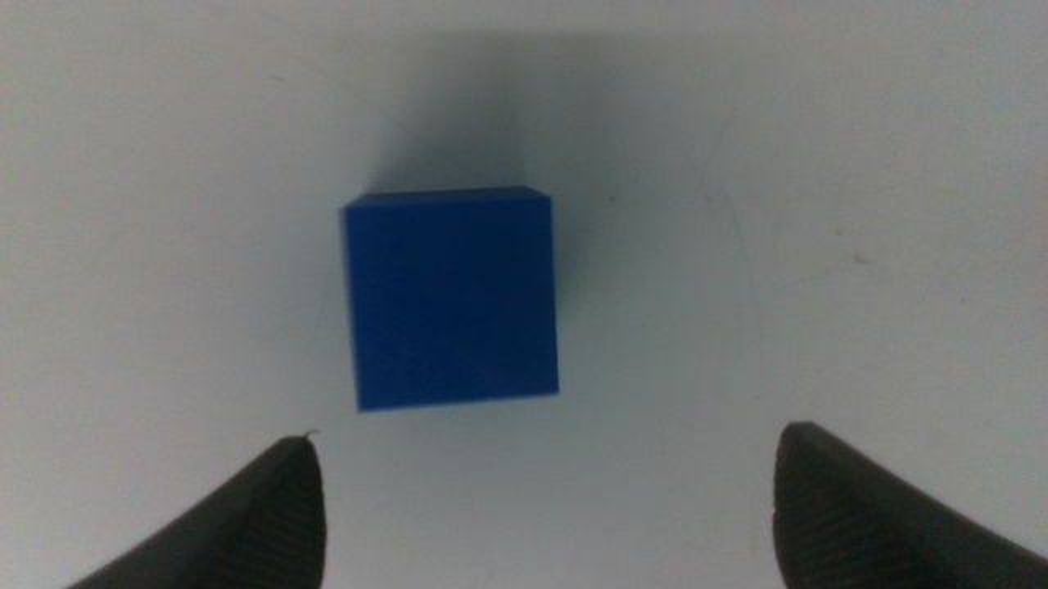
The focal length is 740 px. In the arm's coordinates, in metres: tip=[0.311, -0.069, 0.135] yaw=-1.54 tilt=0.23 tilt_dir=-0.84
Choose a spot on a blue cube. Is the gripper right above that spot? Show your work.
Blue cube: at (451, 298)
Where the gripper would land: (495, 369)
Gap right in the picture ≈ -0.009 m
Gap up in the picture ≈ 0.018 m
Picture right, in the arm's axes = (cos(yaw), sin(yaw)) = (cos(-1.54), sin(-1.54)) = (0.031, -1.000)
Picture up, in the arm's axes = (-sin(yaw), cos(yaw)) = (1.000, 0.031)
Move = gap right * picture right + gap up * picture up = -0.009 * (0.031, -1.000) + 0.018 * (1.000, 0.031) = (0.018, 0.010) m
Target = tip + move = (0.311, -0.069) + (0.018, 0.010) = (0.329, -0.059) m
Length of the move = sqrt(0.018^2 + 0.010^2) = 0.021 m
Lined up (within 0.02 m)? 0.021 >= 0.02, so no
